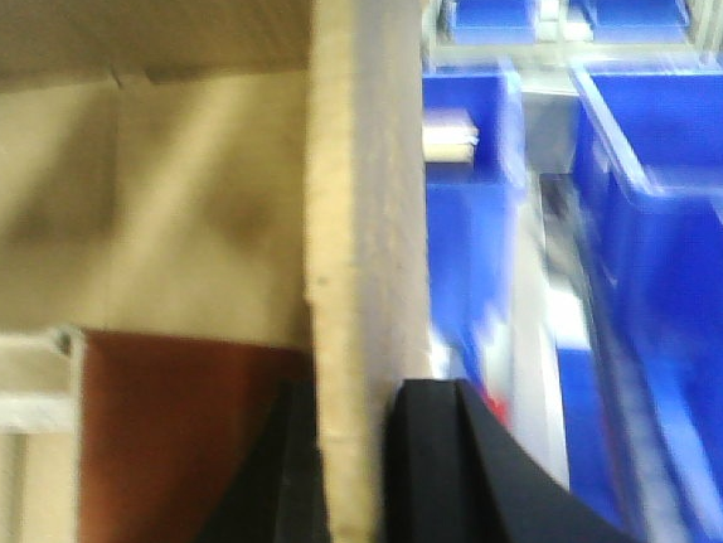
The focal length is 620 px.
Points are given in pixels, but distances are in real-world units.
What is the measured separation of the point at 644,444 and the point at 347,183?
20.75 inches

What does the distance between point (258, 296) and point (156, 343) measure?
0.14 meters

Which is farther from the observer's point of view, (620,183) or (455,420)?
(620,183)

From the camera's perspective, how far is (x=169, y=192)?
284 millimetres

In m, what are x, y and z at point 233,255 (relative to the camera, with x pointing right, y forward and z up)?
(-0.057, 0.278, 0.007)

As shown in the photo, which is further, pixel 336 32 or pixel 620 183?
pixel 620 183

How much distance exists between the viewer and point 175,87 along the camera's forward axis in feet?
0.94

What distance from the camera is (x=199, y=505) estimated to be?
0.15 m

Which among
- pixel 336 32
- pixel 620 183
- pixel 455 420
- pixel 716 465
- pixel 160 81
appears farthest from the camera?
pixel 620 183

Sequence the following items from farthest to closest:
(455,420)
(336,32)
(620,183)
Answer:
(620,183), (455,420), (336,32)

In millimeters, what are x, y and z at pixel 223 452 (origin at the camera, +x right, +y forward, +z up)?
(-33, 152, -44)

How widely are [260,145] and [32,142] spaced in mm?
127

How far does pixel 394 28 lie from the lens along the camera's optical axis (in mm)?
136

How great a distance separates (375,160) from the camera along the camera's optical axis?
3.56 inches

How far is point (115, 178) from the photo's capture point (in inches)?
12.17

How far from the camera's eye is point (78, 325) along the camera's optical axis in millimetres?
298

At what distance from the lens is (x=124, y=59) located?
29.1 cm

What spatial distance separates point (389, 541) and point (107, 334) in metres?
0.07

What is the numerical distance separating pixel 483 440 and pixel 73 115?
29.7cm

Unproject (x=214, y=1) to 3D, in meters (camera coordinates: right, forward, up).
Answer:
(-0.063, 0.268, 0.117)

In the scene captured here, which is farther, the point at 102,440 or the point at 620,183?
the point at 620,183

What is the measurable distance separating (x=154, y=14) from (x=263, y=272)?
0.12m

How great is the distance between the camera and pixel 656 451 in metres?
0.51
